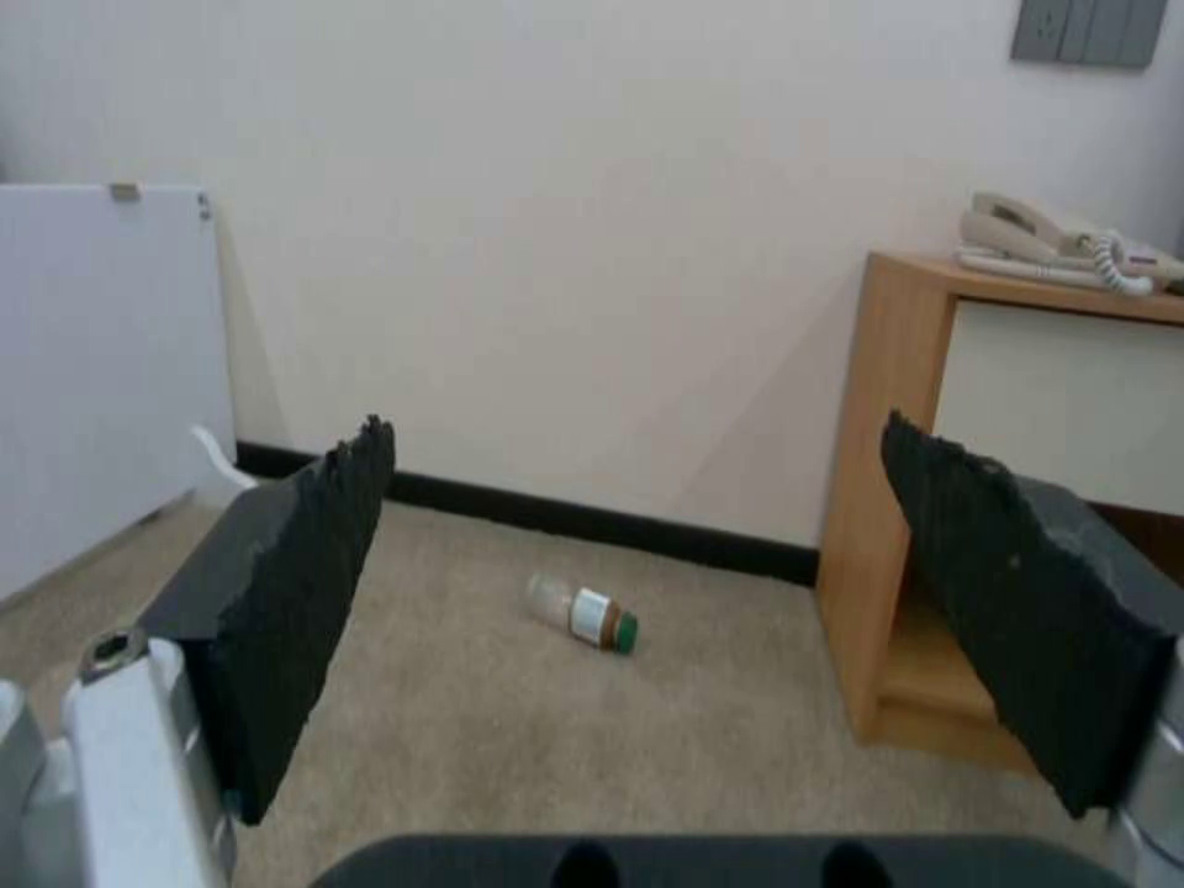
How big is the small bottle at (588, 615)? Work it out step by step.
Real span ≈ 18.1 cm
Edge pixels: (528, 588), (636, 637)
Apparent span = √((636 − 528)² + (637 − 588)²) = 119 px
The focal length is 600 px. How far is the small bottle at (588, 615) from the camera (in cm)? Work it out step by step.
Distance from the camera = focal length × real span ÷ apparent span = 600 × 18.1 ÷ 119 = 91.3 cm
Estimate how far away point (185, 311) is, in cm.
101.0
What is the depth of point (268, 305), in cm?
108.1
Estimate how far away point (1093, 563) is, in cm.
8.0
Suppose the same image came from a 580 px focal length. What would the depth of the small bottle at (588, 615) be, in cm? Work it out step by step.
Distance from the camera = focal length × real span ÷ apparent span = 580 × 18.1 ÷ 119 = 88.2 cm
